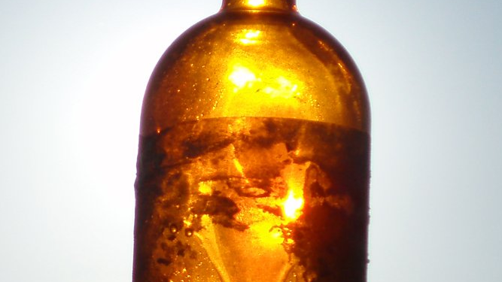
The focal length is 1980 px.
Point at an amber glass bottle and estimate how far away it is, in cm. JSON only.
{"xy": [254, 186], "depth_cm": 41.4}
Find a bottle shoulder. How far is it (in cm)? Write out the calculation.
Position in the image: (255, 73)
Opposite edges: (151, 75), (358, 73)
Size in the image = √((358 - 151)² + (75 - 73)²) = 207 px
Actual size ≈ 5.0 cm
Distance = focal length × actual size / size in the image = 1980 × 5.0 / 207 = 47.8 cm
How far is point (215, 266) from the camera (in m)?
0.42
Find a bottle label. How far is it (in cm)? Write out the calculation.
Position in the image: (252, 231)
Opposite edges: (137, 243), (368, 216)
Size in the image = √((368 - 137)² + (243 - 216)²) = 233 px
Actual size ≈ 4.9 cm
Distance = focal length × actual size / size in the image = 1980 × 4.9 / 233 = 41.6 cm
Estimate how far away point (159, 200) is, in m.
0.42
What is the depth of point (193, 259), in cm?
42.4
